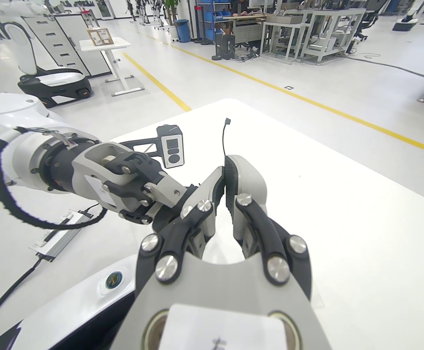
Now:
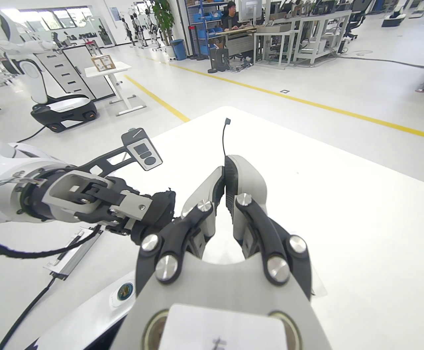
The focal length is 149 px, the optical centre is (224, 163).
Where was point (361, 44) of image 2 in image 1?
[369, 46]
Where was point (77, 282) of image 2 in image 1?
[63, 265]
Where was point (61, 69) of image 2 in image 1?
[53, 38]
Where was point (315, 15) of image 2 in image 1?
[328, 9]
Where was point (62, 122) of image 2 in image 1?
[53, 98]
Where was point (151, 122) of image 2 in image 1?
[149, 106]
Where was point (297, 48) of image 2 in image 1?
[306, 43]
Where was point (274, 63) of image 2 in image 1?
[281, 57]
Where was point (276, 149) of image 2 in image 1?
[279, 150]
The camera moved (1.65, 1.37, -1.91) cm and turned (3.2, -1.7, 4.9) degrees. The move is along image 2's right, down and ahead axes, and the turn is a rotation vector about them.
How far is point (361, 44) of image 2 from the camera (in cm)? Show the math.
Match in image 1: (369, 46)
Lens distortion: small
Without the rotation = (369, 46) rotated by (-3.2, 1.7, -4.9) degrees = (361, 44)
Parallax in x = 361 − 361 = 0 px, too small to triangulate
Estimated depth ≈ 375.5 cm
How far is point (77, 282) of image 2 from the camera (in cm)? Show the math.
Match in image 1: (63, 265)
Lens distortion: small
Without the rotation = (63, 265) rotated by (-3.2, 1.7, -4.9) degrees = (75, 288)
Parallax in y = 288 − 282 = 6 px, too small to triangulate
Estimated depth ≈ 86.1 cm
